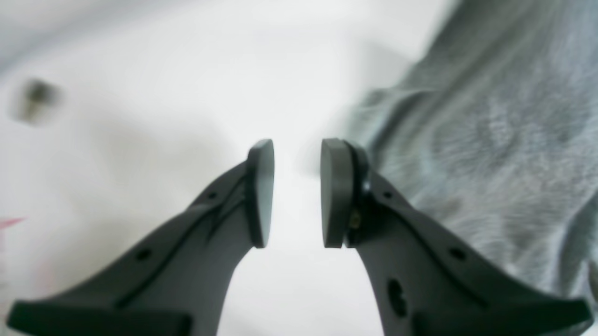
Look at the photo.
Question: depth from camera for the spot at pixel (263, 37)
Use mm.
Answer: It's 367 millimeters away.

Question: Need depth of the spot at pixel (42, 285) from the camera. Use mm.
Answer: Around 287 millimeters.

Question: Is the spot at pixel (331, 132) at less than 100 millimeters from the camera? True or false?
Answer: false

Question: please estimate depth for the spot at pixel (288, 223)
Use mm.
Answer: Roughly 278 millimeters.

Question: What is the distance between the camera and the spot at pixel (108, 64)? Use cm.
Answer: 38.3 centimeters.

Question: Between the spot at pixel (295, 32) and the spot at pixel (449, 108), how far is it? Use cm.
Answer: Looks like 23.3 centimeters.

